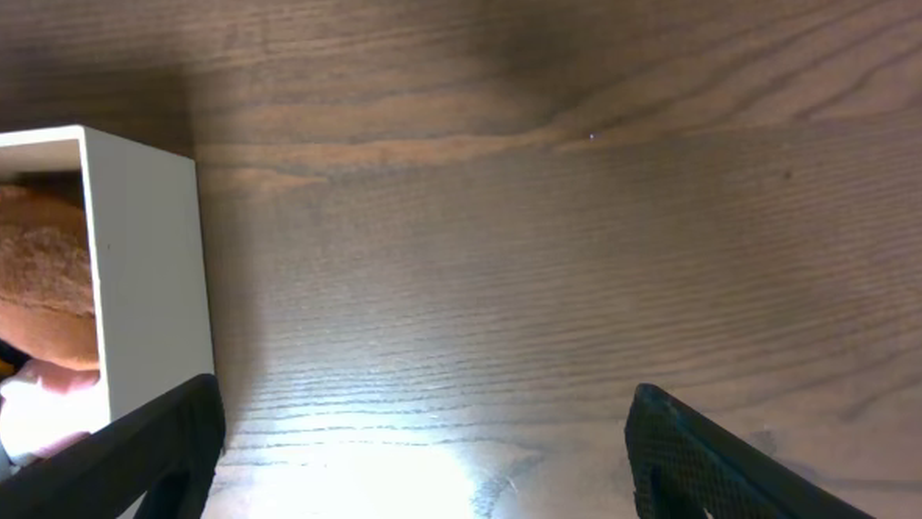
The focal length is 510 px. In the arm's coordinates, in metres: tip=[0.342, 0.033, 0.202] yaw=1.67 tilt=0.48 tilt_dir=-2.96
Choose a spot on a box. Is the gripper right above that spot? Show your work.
Box: pixel (139, 180)
Going straight down, the gripper lands at: (437, 313)
Error right in the picture ≈ -0.146 m
Error up in the picture ≈ 0.069 m
Picture right, in the arm's axes = (cos(yaw), sin(yaw)) = (cos(1.67), sin(1.67)) = (-0.099, 0.995)
Picture up, in the arm's axes = (-sin(yaw), cos(yaw)) = (-0.995, -0.099)
Move = error right · picture right + error up · picture up = -0.146 · (-0.099, 0.995) + 0.069 · (-0.995, -0.099) = (-0.054, -0.152) m
Goal = tip + move = (0.342, 0.033) + (-0.054, -0.152) = (0.288, -0.119) m
Distance to move = √((-0.054)² + (-0.152)²) = 0.161 m
Lined up (within 0.02 m)? 0.161 ≥ 0.02, so no
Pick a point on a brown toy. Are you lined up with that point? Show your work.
Brown toy: pixel (22, 282)
Going straight down, the gripper lands at: (437, 313)
Error right in the picture ≈ -0.182 m
Error up in the picture ≈ 0.019 m
Picture right, in the arm's axes = (cos(yaw), sin(yaw)) = (cos(1.67), sin(1.67)) = (-0.099, 0.995)
Picture up, in the arm's axes = (-sin(yaw), cos(yaw)) = (-0.995, -0.099)
Move = error right · picture right + error up · picture up = -0.182 · (-0.099, 0.995) + 0.019 · (-0.995, -0.099) = (-0.001, -0.183) m
Goal = tip + move = (0.342, 0.033) + (-0.001, -0.183) = (0.341, -0.150) m
Distance to move = √((-0.001)² + (-0.183)²) = 0.183 m
Lined up (within 0.02 m)? 0.183 ≥ 0.02, so no
